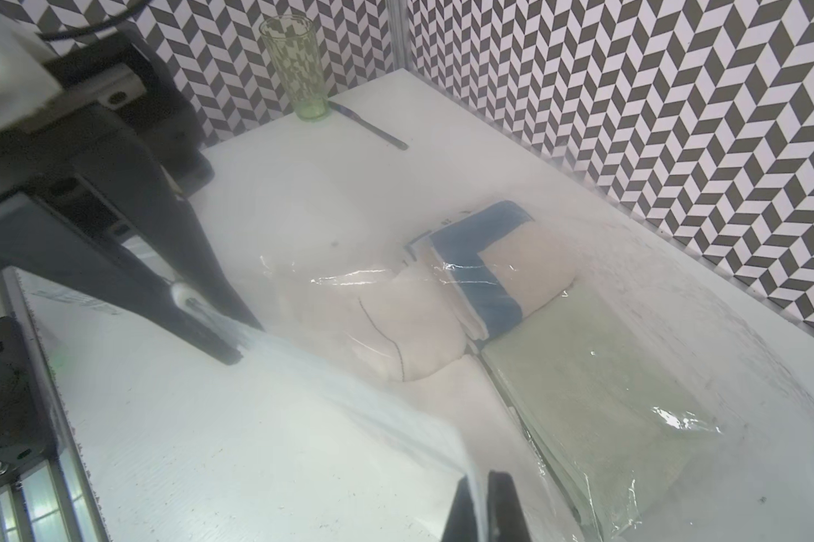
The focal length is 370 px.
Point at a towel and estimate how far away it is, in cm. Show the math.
Position in the image: (503, 268)
Edges: (464, 217), (530, 313)
Apparent size = √((530 - 464)² + (313 - 217)²) = 116 px
Actual size ≈ 16.8 cm
Distance from the camera = focal length × actual size / apparent size = 370 × 16.8 / 116 = 53.6 cm
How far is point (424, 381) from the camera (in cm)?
40.8
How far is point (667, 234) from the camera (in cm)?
56.4
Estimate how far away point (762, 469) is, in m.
0.385
